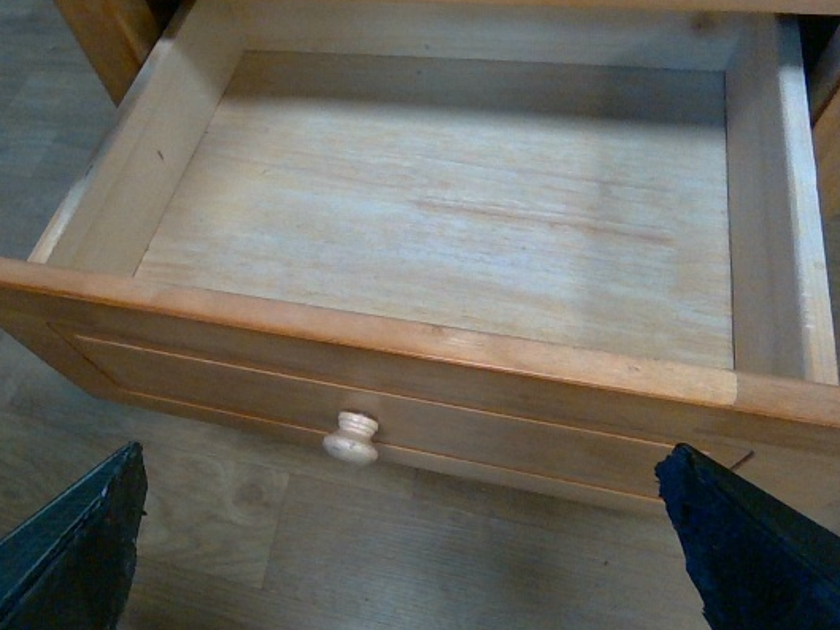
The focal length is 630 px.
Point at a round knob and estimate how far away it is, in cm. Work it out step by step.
Position in the image: (351, 437)
Edge pixels: (350, 411), (350, 462)
Size in the image = 462 - 411 = 51 px
Real size ~ 2.2 cm
Distance from the camera = focal length * real size / size in the image = 630 * 2.2 / 51 = 27.2 cm
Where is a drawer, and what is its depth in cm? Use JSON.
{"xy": [435, 232], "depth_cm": 36.8}
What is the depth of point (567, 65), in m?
0.413
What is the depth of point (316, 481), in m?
0.613
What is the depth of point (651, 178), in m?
0.363
